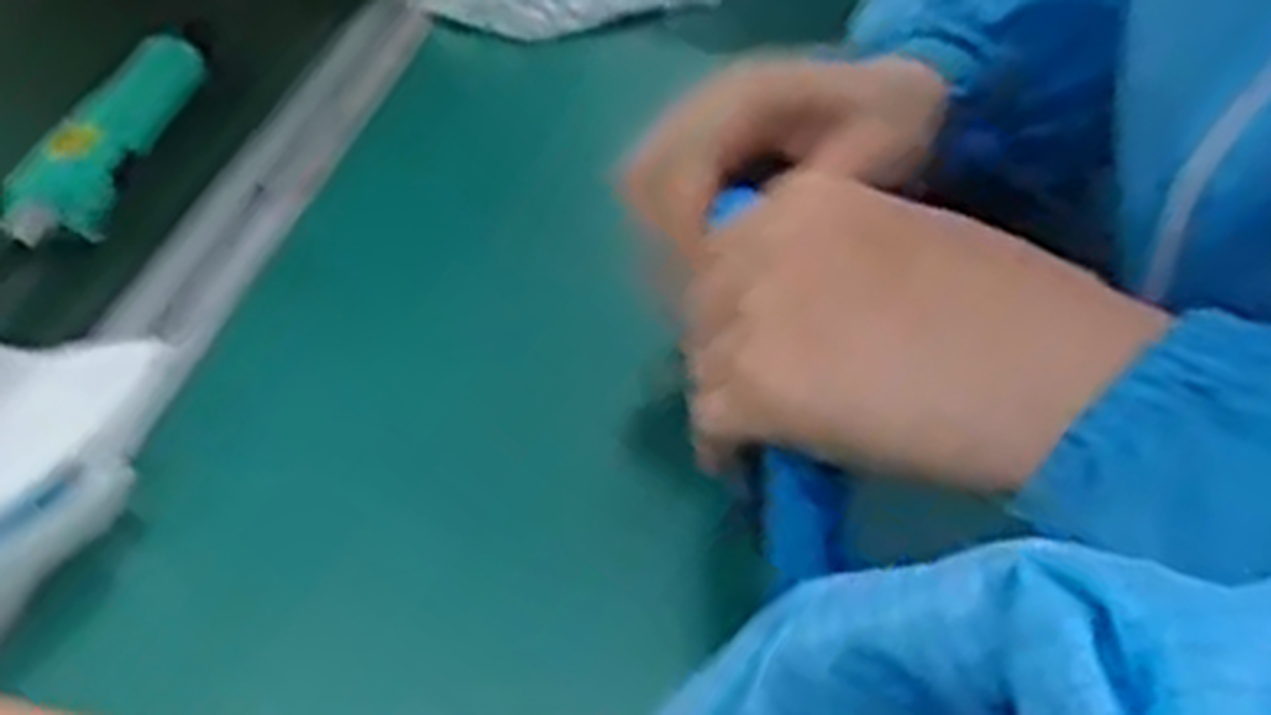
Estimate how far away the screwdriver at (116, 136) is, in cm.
82.4
